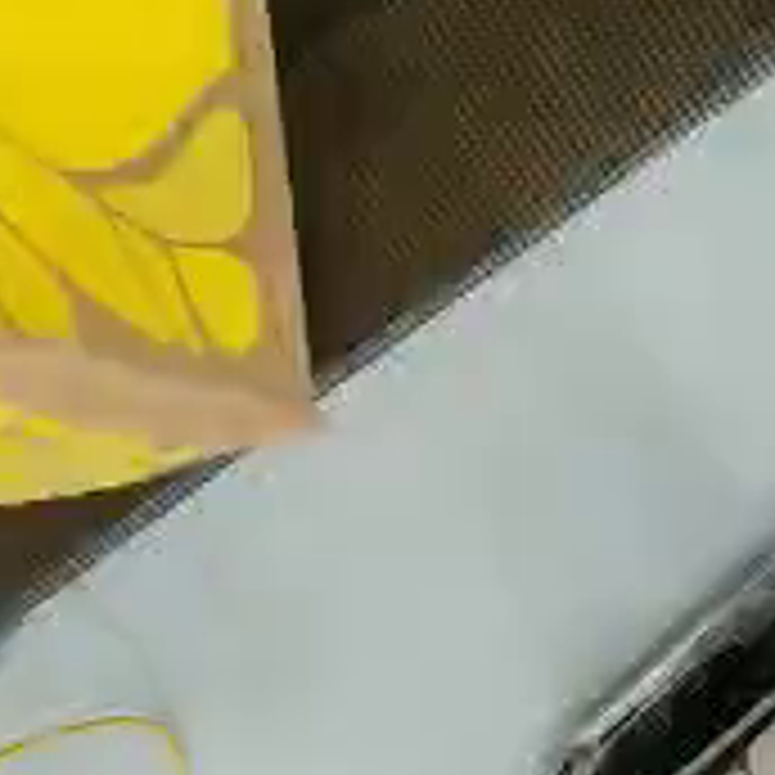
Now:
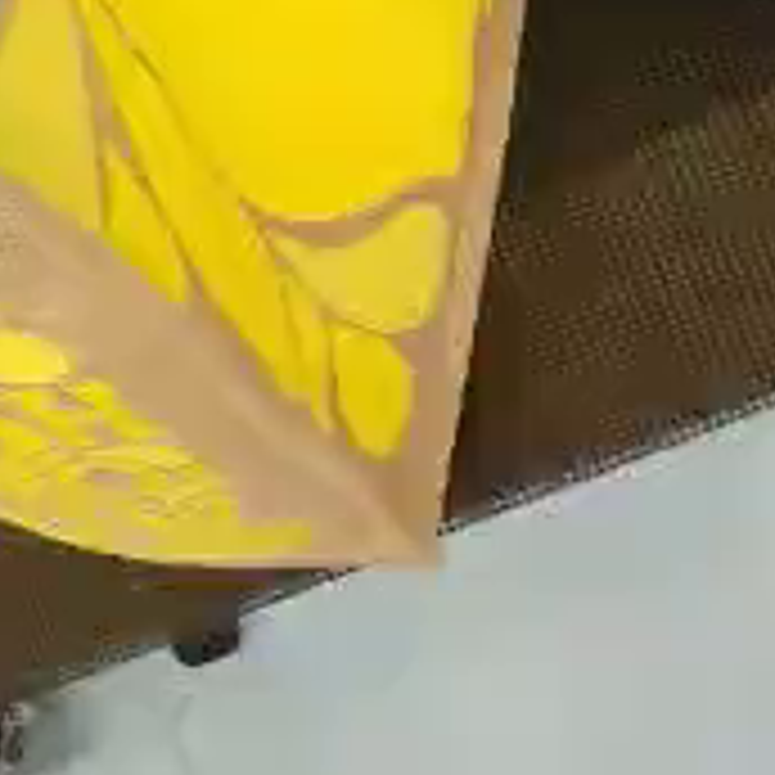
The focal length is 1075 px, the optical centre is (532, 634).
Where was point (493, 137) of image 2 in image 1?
[255, 13]
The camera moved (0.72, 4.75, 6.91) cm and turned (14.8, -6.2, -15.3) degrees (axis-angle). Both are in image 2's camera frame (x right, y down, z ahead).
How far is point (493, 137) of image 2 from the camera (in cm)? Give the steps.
Same point in image 1: (255, 13)
Lens distortion: small
Corrected for the turn = (255, 13) rotated by (-14.8, 6.2, 15.3) degrees = (516, 316)
Parallax in y = 316 - 137 = 179 px
Pixels from centre = 316 - 634 = -318 px
Depth = (focal length * move down - pixels from centre * move ahead) / parallax = (1075 * 4.75 - (-318) * 6.91) / 179 = (5106.25 - (-2197.38)) / 179 = 7303.63 / 179 = 40.8 cm
